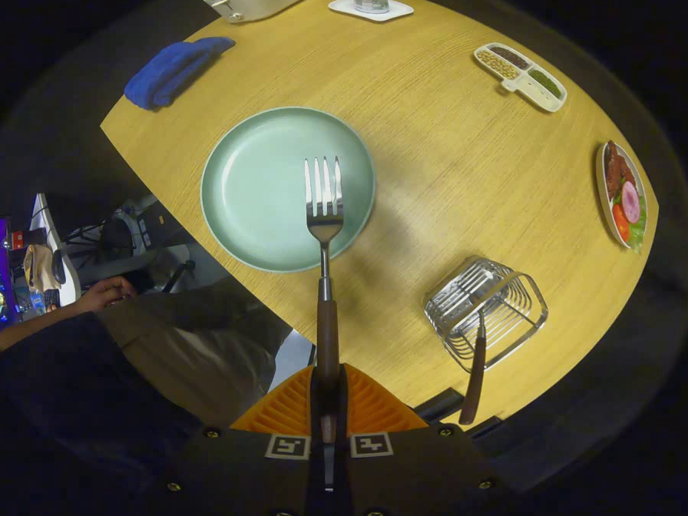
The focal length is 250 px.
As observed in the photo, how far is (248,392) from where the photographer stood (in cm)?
34.3

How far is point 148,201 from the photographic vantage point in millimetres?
1087

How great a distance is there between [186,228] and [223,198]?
8.8cm

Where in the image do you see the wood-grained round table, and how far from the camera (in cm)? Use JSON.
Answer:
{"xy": [448, 168], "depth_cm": 26.1}

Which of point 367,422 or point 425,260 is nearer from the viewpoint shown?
point 367,422

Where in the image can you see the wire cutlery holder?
(486,310)

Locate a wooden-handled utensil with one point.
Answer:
(474,377)

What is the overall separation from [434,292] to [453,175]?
158mm

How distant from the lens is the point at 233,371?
33.9 centimetres

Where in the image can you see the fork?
[324, 214]

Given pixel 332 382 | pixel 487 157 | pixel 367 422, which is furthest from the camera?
pixel 487 157

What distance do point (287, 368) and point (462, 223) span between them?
1.339 m

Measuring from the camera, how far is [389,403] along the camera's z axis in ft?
0.302

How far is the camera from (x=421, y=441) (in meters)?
0.059

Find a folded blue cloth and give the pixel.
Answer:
(171,72)

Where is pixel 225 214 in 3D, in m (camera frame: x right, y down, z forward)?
(-0.147, -0.064, 0.287)

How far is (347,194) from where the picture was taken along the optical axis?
10.65 inches

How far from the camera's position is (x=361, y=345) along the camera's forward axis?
12.27 inches

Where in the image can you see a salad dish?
[623, 195]

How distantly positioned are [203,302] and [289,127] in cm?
42.5

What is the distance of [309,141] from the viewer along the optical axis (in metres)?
0.264

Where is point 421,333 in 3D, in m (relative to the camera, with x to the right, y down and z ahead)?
(0.100, 0.110, 0.300)

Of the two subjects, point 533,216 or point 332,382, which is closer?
point 332,382
